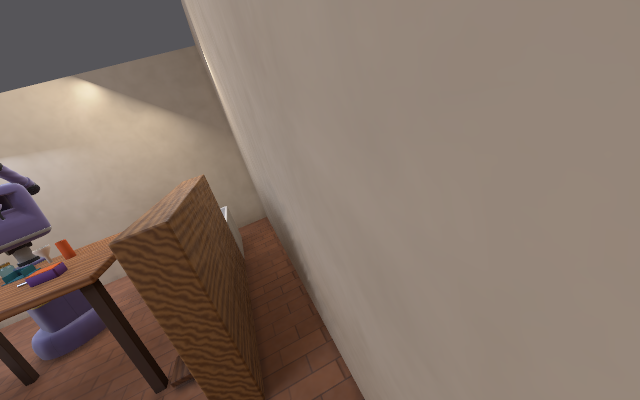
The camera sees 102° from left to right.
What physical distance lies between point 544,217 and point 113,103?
3910 mm

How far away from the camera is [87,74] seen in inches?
111.97

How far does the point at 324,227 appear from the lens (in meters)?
0.495

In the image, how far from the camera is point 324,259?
63.9cm

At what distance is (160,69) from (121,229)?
198.4 cm

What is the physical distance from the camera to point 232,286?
1.543 metres

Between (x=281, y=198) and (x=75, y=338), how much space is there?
2395mm

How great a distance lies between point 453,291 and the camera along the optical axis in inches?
7.29

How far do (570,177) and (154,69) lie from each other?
3.855 m

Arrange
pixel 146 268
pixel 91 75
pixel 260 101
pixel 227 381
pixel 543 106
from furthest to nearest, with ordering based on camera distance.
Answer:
pixel 91 75 > pixel 227 381 > pixel 146 268 > pixel 260 101 > pixel 543 106

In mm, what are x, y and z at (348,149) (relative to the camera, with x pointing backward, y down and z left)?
(-255, -49, -28)

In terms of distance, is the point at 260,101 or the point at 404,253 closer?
the point at 404,253

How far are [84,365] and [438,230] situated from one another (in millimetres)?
2746

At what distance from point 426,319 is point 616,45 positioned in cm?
23.2

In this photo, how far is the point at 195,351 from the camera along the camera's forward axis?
3.473 ft

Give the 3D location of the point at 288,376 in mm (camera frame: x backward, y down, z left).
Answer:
(-1296, 872, 156)

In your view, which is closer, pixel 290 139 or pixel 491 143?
pixel 491 143

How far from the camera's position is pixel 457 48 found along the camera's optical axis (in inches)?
4.38

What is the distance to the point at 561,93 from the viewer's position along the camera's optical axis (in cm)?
8.5

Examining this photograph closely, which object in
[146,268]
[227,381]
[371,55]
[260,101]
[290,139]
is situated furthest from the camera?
[227,381]

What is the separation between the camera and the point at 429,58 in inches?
4.97

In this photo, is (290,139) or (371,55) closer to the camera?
(371,55)

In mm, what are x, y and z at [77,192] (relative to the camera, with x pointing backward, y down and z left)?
(-3023, -86, 2796)
